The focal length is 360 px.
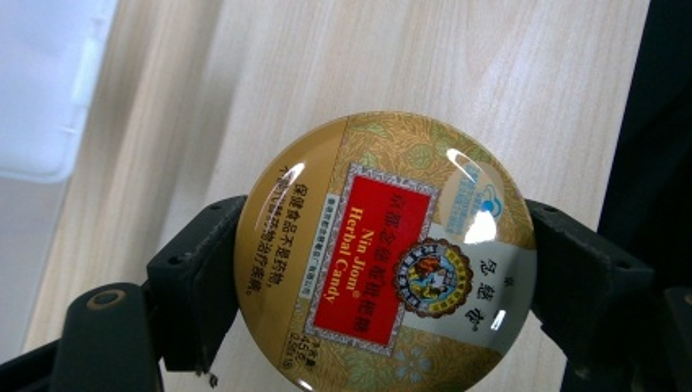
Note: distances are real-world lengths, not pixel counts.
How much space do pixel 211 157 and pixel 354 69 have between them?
75 mm

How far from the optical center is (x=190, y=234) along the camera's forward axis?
0.077 m

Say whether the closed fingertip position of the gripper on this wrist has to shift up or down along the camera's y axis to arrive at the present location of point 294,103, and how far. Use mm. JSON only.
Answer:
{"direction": "up", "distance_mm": 49}

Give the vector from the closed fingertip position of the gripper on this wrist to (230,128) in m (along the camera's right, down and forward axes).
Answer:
(-0.061, -0.038, 0.045)

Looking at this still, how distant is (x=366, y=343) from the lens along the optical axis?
0.077 metres

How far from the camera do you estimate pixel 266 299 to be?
7.8 centimetres

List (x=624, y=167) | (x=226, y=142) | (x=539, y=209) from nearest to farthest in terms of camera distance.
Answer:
(x=539, y=209) < (x=226, y=142) < (x=624, y=167)

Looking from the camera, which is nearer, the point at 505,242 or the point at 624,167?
the point at 505,242

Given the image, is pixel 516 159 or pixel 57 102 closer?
pixel 57 102

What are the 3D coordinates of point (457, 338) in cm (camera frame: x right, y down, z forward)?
(2.4, 3.1, 7.7)

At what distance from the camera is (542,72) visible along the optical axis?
0.159 m

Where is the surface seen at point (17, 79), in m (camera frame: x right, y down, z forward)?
(-0.090, -0.032, 0.097)

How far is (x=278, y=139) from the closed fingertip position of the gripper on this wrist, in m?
0.068

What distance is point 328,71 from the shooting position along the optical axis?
159 mm

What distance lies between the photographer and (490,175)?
7.7 cm

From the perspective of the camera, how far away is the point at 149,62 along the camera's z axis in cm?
15.9

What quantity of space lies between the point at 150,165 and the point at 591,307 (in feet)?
0.545

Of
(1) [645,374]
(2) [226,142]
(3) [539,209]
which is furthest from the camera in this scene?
(2) [226,142]

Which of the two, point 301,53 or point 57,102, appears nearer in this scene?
point 57,102

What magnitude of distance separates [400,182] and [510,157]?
0.104 m

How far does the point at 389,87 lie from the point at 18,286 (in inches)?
7.38

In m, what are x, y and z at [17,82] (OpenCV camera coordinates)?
(-0.090, -0.031, 0.097)

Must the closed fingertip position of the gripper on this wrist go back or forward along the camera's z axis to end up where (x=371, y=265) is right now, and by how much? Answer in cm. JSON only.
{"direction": "back", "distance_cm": 3.7}

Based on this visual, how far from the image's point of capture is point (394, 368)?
0.254 ft

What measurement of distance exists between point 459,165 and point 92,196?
16.0 centimetres

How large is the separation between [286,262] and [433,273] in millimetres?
32

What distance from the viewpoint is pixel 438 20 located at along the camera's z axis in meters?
0.160
